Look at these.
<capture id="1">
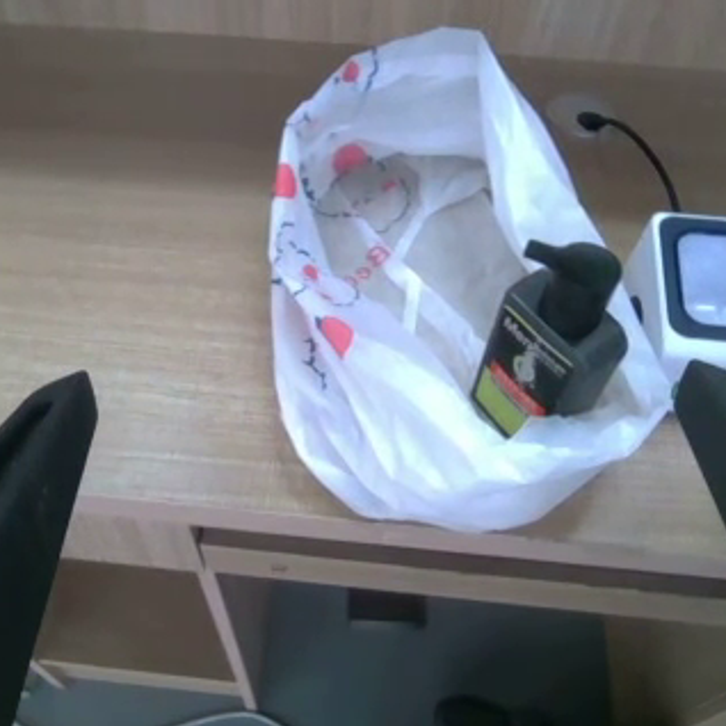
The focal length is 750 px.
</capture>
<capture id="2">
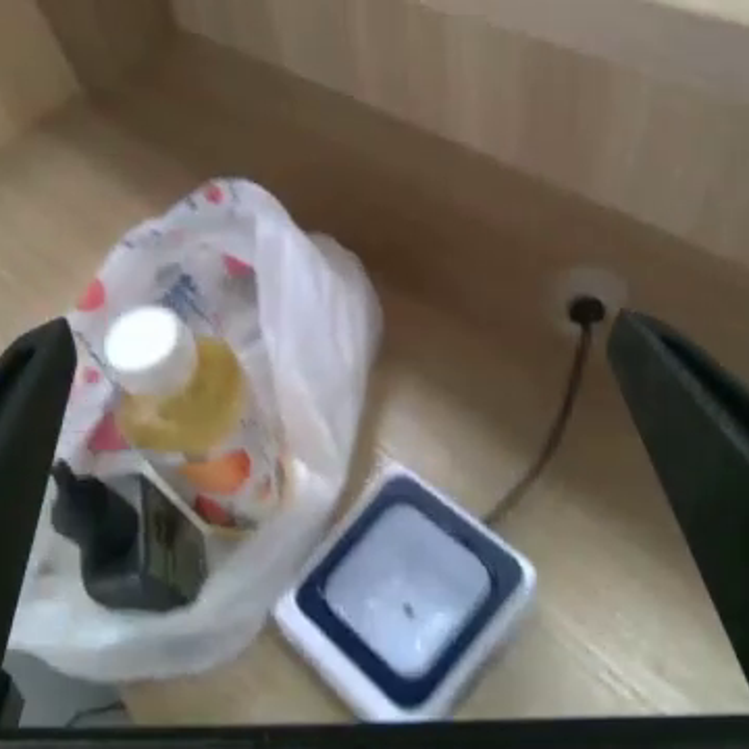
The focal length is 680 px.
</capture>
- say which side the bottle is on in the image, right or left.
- Left
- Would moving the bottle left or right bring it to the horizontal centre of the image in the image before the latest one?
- Left
